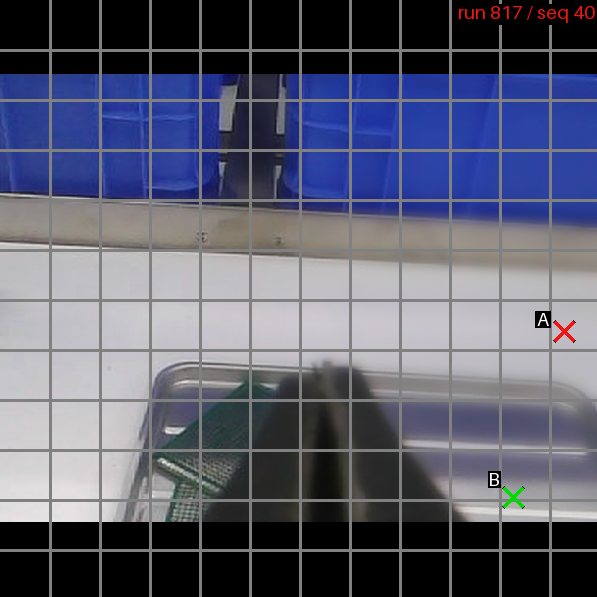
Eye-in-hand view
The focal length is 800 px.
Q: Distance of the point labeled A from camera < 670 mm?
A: yep
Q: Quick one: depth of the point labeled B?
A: 390 mm
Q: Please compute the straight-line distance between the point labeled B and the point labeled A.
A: 171 mm
